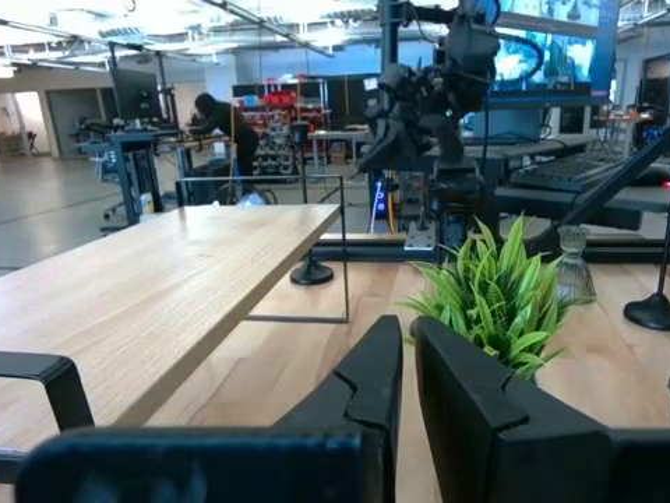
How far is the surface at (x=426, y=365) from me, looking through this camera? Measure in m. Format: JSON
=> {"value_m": 0.091}
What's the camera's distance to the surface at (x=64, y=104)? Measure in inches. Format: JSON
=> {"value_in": 162.1}
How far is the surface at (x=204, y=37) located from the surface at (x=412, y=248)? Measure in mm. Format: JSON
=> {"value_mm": 3716}
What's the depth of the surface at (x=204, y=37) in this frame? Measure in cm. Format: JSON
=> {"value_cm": 377.9}
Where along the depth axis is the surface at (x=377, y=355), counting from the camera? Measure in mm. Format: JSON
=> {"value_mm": 81}
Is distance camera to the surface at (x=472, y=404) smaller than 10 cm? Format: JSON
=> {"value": true}
